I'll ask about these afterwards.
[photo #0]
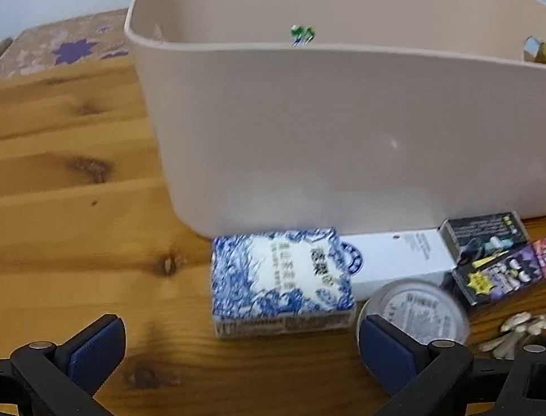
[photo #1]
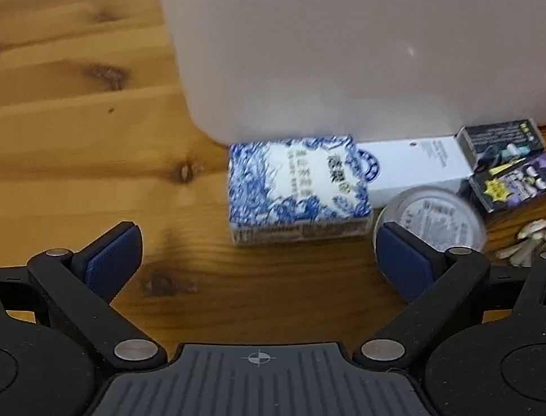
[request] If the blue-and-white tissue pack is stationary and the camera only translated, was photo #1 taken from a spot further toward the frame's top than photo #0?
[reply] No.
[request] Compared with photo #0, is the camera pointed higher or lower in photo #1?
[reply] Lower.
